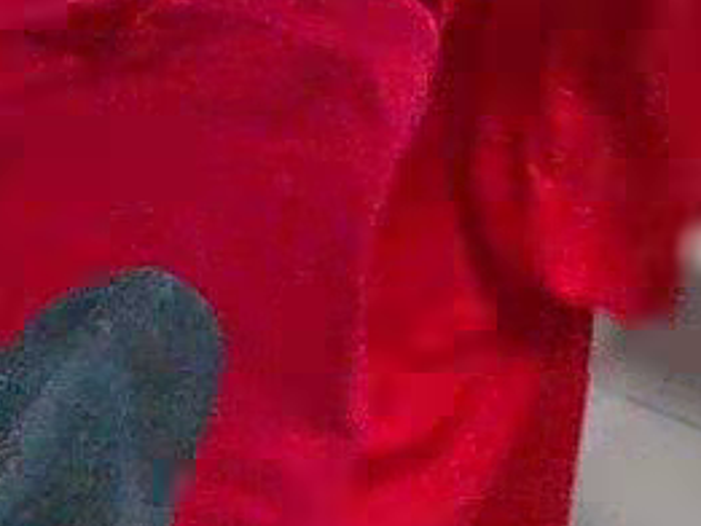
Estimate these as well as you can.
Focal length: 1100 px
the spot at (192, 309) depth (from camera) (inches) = 4
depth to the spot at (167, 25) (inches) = 10
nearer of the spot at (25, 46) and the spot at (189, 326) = spot at (189, 326)
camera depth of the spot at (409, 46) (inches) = 11
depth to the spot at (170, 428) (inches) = 4
